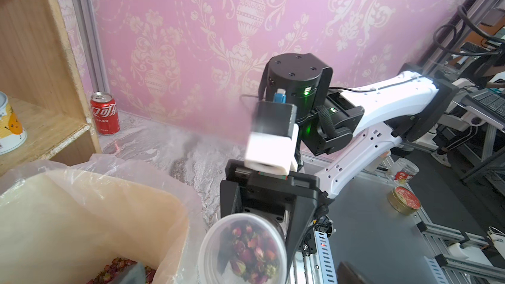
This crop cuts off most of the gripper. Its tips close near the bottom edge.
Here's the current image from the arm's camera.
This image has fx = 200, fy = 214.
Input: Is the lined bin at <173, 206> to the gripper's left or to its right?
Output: left
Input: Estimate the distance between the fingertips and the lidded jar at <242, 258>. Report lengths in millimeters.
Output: 34 mm
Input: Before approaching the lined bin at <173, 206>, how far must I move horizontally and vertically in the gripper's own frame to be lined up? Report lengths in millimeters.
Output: left 88 mm / down 83 mm
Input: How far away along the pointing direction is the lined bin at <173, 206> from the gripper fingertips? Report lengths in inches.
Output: 5.8 in
